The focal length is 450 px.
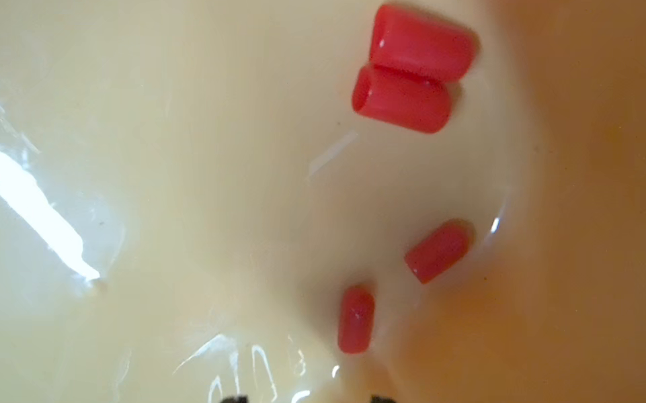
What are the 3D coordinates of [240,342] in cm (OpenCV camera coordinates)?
(-2.4, 3.7, 13.2)

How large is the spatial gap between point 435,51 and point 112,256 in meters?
0.09

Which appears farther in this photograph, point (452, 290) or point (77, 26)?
point (452, 290)

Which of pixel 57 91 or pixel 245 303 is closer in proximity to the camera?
pixel 57 91

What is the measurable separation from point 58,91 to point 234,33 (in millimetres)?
40

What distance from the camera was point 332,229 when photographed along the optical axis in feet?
0.41

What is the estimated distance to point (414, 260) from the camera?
131mm

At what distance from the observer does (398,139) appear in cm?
11.9

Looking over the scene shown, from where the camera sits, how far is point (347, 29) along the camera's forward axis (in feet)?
0.35

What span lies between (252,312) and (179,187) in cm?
4.0

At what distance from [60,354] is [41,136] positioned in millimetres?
56

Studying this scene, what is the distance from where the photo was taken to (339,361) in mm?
142

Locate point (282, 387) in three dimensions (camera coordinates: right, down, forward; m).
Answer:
(-0.012, 0.052, 0.141)

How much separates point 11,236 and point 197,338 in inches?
2.06

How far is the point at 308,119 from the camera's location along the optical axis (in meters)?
0.11

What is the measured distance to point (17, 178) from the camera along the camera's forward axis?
0.10 m

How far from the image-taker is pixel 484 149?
0.12 meters

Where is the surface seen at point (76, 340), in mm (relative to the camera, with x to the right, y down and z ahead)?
(-65, 34, 121)

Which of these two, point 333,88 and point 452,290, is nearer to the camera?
point 333,88

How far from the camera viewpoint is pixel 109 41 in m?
0.10

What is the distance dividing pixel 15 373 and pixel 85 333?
21 mm
